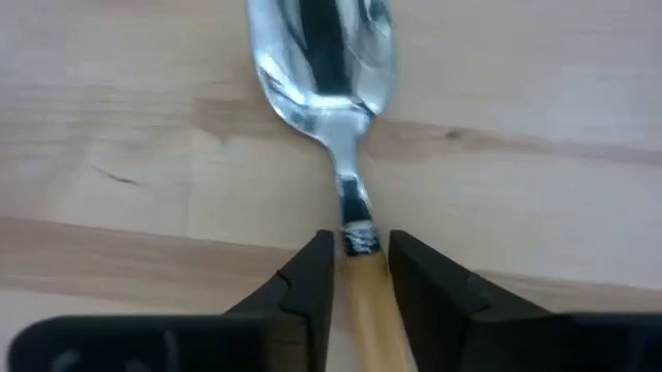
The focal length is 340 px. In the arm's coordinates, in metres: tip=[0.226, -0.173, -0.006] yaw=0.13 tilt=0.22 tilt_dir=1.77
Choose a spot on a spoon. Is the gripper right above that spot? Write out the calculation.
Spoon: pixel (321, 39)
Going straight down, the gripper lands at: (364, 247)
Gap right in the image ≈ -0.014 m
Gap up in the image ≈ 0.065 m
Image right, in the arm's axes = (cos(yaw), sin(yaw)) = (cos(0.13), sin(0.13)) = (0.992, 0.130)
Image up, in the arm's axes = (-sin(yaw), cos(yaw)) = (-0.130, 0.992)
Move = gap right × image right + gap up × image up = -0.014 × (0.992, 0.130) + 0.065 × (-0.130, 0.992) = (-0.022, 0.063) m
New position = tip + move = (0.226, -0.173) + (-0.022, 0.063) = (0.204, -0.110) m
Distance to move = √((-0.022)² + 0.063²) = 0.067 m
Lined up (within 0.02 m)? 0.067 ≥ 0.02, so no
